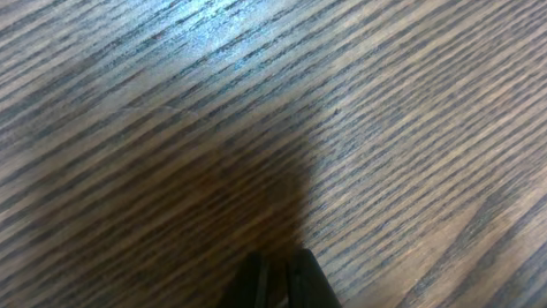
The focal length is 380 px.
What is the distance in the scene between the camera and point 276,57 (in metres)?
0.092

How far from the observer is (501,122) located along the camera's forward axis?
10.6 cm

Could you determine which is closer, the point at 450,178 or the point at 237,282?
the point at 237,282

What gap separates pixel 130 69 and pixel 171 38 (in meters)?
0.012

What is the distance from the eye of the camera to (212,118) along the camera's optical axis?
0.091 metres

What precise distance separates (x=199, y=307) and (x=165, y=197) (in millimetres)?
30

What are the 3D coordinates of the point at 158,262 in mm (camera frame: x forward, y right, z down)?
(93, -28, 27)

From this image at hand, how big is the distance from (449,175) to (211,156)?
66 millimetres

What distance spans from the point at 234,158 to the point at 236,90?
17 millimetres

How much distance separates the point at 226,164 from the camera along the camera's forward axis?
0.093 m

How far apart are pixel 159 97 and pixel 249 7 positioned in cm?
3.1

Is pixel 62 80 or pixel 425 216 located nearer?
pixel 62 80

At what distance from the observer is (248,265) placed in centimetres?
8.4

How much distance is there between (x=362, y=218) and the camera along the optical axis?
0.102 meters

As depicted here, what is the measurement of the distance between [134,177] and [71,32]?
1.41 inches

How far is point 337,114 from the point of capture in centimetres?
9.7

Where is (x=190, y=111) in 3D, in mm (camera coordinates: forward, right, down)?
(90, -20, -10)

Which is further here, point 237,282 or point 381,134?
point 381,134

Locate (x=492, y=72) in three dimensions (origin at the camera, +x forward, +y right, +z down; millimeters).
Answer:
(103, 61, -23)

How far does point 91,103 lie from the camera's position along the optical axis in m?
0.086

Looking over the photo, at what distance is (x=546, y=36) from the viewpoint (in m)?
0.105
